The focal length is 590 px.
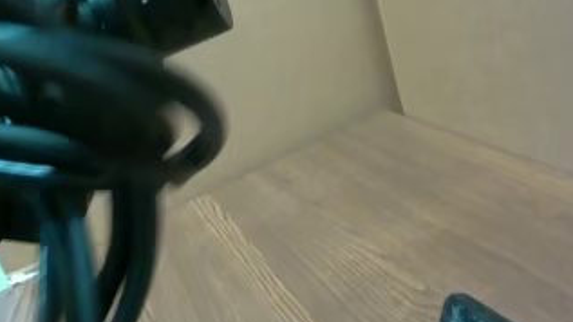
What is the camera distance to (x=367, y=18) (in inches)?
42.80

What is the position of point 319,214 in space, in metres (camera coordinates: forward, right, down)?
(0.881, 0.044, 0.076)

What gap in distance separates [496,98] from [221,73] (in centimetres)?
43.8

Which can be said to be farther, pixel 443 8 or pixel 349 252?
pixel 443 8

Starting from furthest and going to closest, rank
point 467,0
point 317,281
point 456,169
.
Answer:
1. point 456,169
2. point 467,0
3. point 317,281

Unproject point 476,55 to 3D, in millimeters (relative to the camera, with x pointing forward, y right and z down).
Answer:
(854, 263, -150)

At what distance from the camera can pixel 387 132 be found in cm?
105.4

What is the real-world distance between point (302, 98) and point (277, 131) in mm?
76

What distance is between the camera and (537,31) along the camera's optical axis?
73.3 centimetres

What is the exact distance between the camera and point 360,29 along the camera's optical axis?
109.1 cm

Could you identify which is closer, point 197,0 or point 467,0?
point 197,0

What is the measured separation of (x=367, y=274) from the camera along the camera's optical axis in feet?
2.382

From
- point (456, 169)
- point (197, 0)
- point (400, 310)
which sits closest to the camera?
point (197, 0)

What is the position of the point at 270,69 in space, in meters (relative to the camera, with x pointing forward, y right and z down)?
(1.051, -0.031, -0.165)

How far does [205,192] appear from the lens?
1.059 metres

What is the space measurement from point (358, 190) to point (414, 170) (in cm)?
8.7

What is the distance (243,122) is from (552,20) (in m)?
0.527

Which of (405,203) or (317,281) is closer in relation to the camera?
(317,281)

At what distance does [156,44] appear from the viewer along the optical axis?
9.97 inches

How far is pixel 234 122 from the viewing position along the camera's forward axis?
1048mm

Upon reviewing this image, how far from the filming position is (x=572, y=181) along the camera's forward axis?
0.774 m

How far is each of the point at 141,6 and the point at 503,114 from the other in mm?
712

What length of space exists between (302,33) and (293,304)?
52.2 cm
